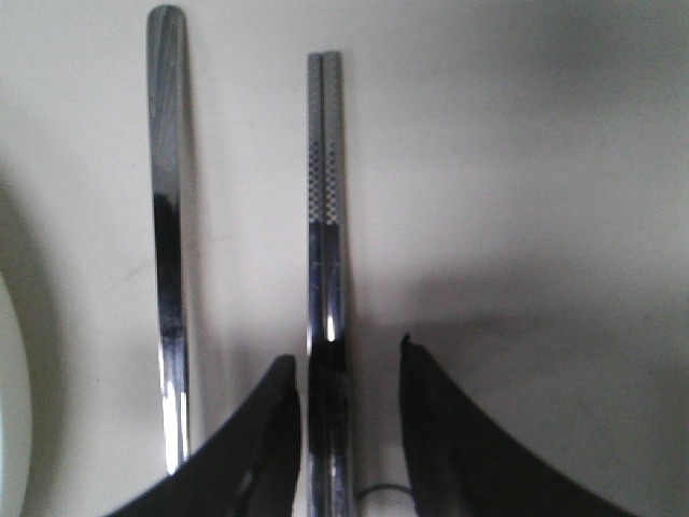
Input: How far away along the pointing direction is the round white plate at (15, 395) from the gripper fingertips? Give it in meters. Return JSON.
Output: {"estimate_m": 0.016}
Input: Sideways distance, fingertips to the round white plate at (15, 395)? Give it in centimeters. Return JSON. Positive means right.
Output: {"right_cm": -8.6}
